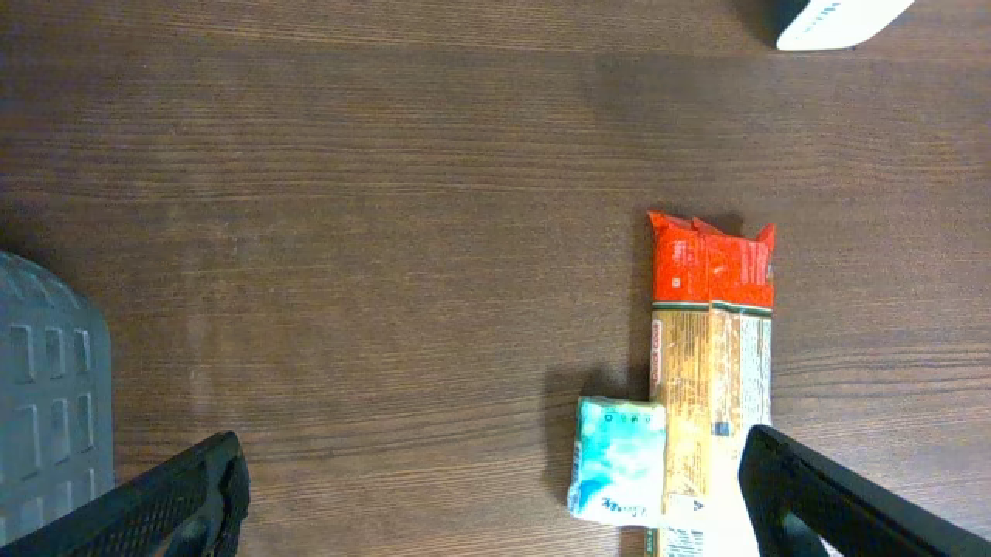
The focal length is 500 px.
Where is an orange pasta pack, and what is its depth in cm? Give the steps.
Pixel: (714, 285)
Edges: (651, 384), (768, 385)
Size in the image = sqrt((768 - 651)**2 + (385 - 384)**2) = 117 px
True size ~ 7.6 cm
Depth = focal length * true size / size in the image = 500 * 7.6 / 117 = 32.5 cm
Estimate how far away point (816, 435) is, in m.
0.372
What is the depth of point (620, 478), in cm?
31.0
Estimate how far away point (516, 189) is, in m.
0.352
